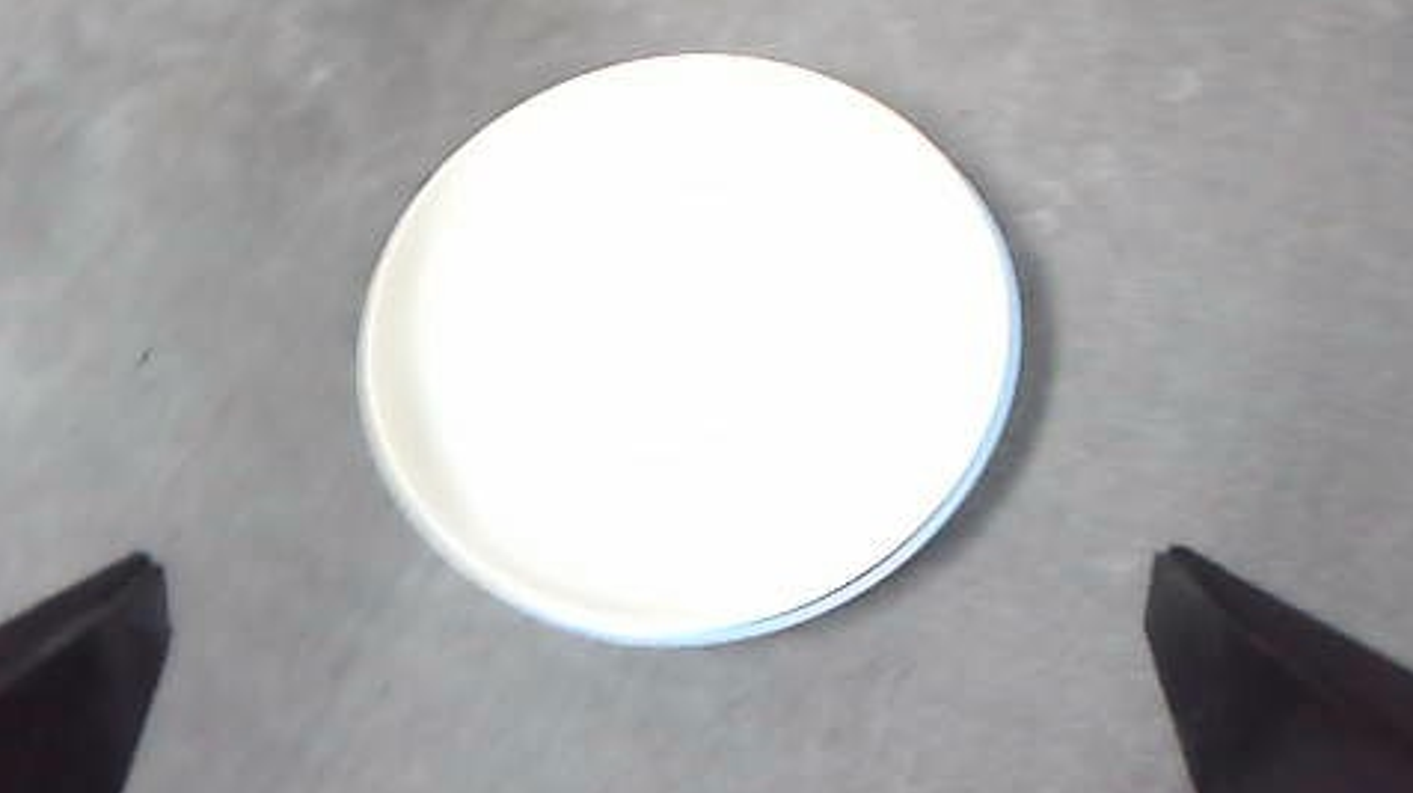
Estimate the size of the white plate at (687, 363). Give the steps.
Real size ≈ 20.7 cm
Edge pixels: (465, 571), (910, 126)
Apparent size = √((910 − 465)² + (571 − 126)²) = 629 px
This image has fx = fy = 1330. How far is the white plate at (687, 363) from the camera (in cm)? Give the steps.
Distance from the camera = focal length × real size / apparent size = 1330 × 20.7 / 629 = 43.8 cm
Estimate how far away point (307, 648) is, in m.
0.425
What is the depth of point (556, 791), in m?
0.387
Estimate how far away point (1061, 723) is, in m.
0.368
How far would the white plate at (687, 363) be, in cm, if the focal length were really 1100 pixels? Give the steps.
Distance from the camera = focal length × real size / apparent size = 1100 × 20.7 / 629 = 36.2 cm
